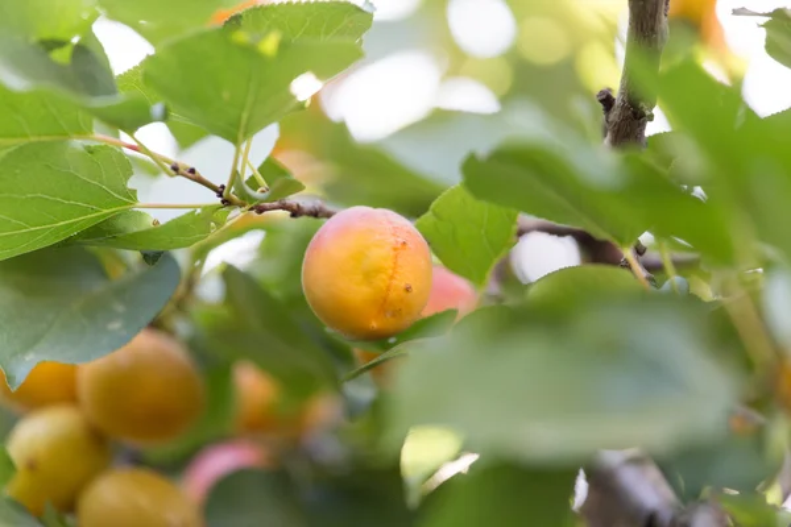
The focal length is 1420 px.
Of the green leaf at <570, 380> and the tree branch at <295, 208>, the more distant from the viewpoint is the tree branch.
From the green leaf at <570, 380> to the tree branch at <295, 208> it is 18.9 centimeters.
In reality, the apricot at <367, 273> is 4.3 centimeters wide.
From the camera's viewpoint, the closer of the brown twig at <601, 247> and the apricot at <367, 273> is the apricot.
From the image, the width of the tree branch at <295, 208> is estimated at 0.5 centimeters.
